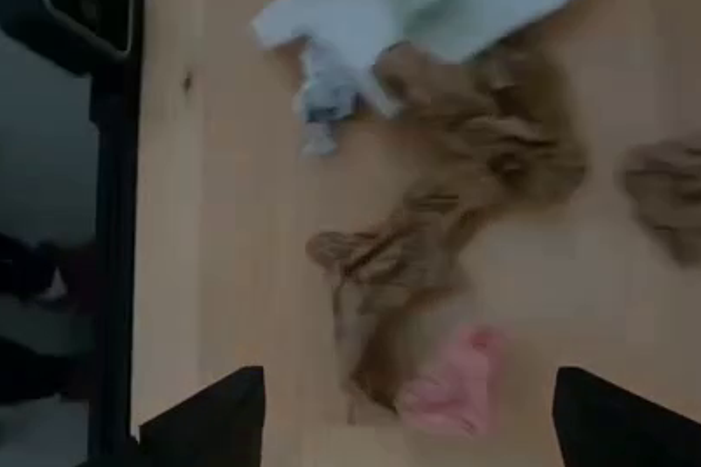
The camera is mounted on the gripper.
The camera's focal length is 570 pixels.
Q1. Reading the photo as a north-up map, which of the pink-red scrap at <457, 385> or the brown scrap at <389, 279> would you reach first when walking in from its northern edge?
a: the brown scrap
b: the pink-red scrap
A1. a

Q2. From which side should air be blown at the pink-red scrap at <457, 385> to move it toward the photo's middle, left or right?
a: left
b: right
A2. b

